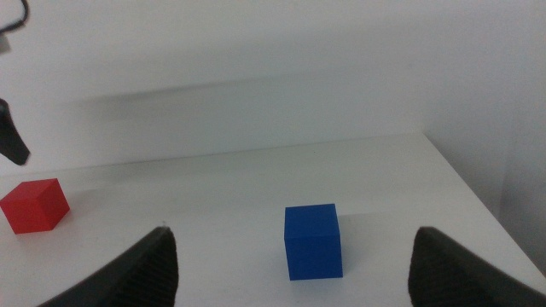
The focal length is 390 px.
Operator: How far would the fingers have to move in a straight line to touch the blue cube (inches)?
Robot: My estimate: 8.9 inches.
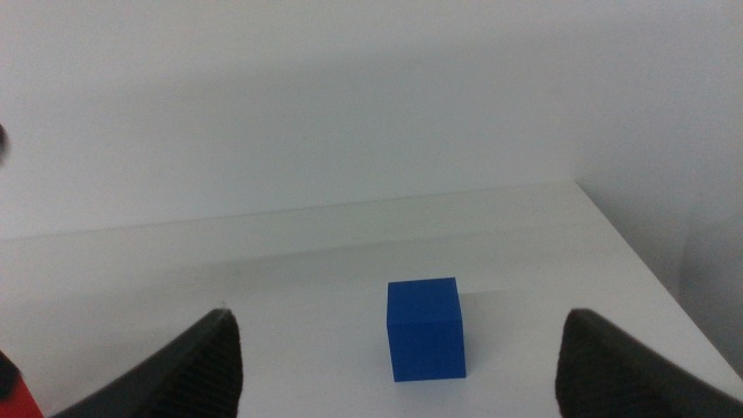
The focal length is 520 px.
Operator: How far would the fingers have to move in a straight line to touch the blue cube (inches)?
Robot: My estimate: 9.0 inches.
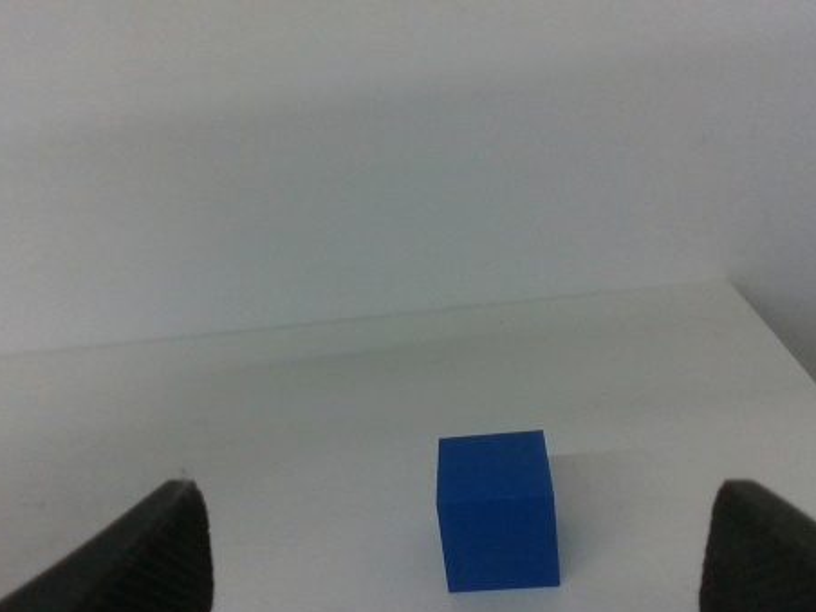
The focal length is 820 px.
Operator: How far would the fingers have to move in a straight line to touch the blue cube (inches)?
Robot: My estimate: 9.0 inches.
